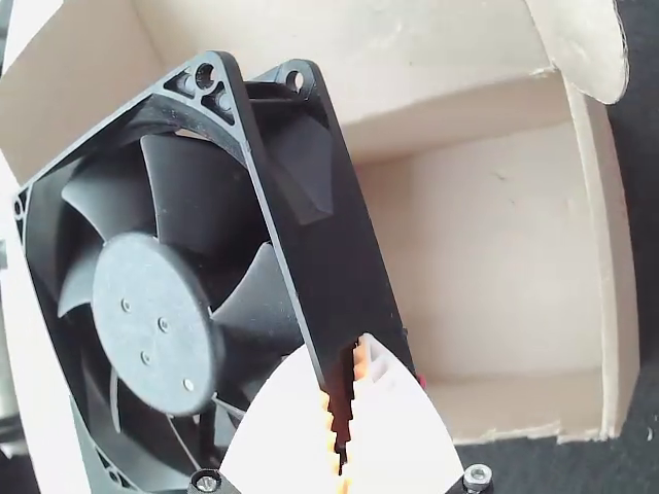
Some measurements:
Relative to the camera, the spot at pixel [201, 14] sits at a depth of 21.6 centimeters.
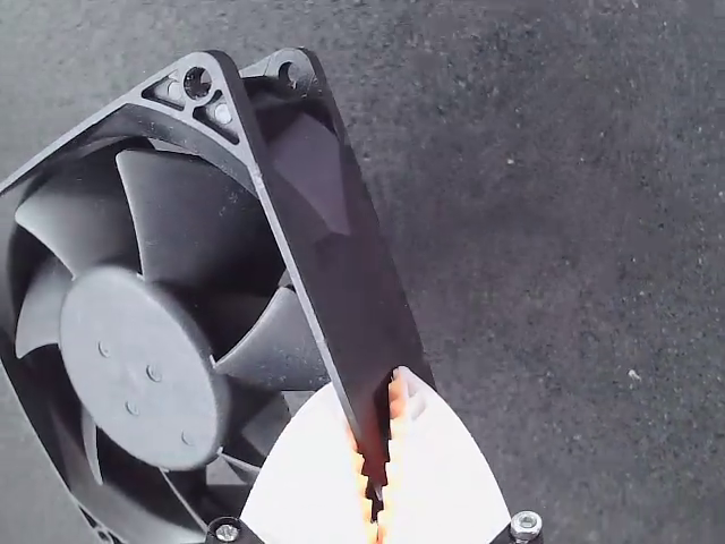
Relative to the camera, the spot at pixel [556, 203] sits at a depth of 17.9 centimeters.
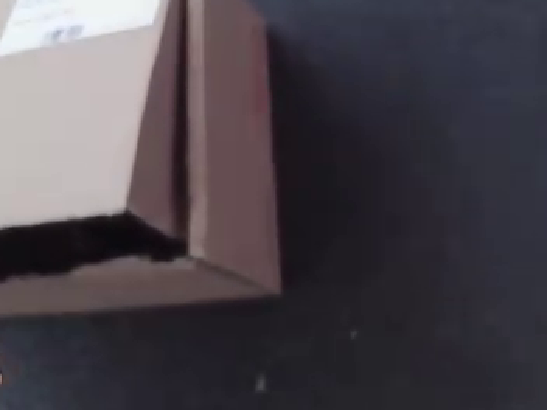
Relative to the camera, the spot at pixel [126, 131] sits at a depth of 26.4 centimeters.
